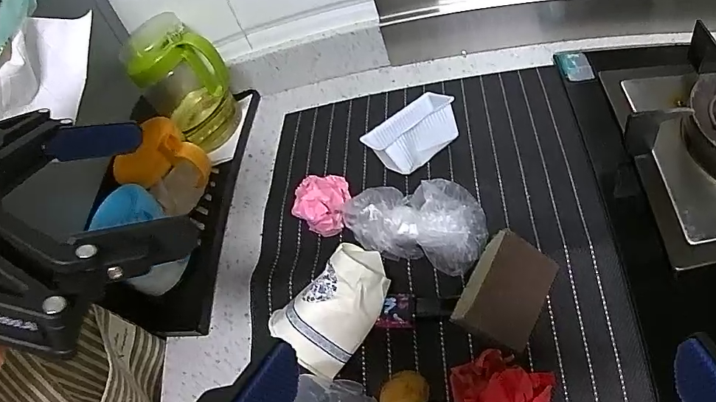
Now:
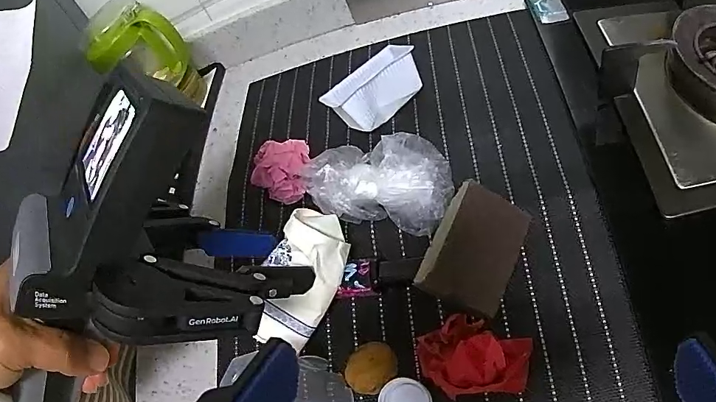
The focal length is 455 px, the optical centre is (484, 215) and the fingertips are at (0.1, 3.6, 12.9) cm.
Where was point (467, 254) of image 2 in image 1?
[499, 296]
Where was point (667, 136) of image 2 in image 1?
[680, 196]
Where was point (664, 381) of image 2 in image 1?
out of view
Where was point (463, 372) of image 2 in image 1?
[495, 401]
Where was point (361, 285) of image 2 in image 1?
[400, 318]
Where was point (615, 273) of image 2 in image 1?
[629, 320]
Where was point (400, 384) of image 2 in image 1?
out of view
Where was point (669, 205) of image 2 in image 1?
[680, 259]
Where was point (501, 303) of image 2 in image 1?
[527, 341]
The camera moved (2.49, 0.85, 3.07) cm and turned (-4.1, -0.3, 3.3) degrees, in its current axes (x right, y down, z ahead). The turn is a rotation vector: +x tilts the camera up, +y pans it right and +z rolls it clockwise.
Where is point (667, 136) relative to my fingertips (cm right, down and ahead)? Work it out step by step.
In image 1: (680, 196)
Lens distortion: too large to triangulate
Estimated depth ~ 31.4 cm
Right of the camera ~ 13.6 cm
Down from the camera ~ -5.8 cm
Offset = (right, down, depth) - fingertips = (13.6, -5.8, 31.4) - (0.1, 3.6, 12.9) = (13.5, -9.4, 18.5) cm
If I closed now, would that point be between the fingertips? no
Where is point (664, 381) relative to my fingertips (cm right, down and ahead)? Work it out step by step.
In image 1: out of view, so can't triangulate
Estimated depth ~ 24.6 cm
Right of the camera ~ 10.9 cm
Down from the camera ~ 10.1 cm
Offset = (right, down, depth) - fingertips = (10.9, 10.1, 24.6) - (0.1, 3.6, 12.9) = (10.8, 6.5, 11.7) cm
If I closed now, would that point be between the fingertips? no
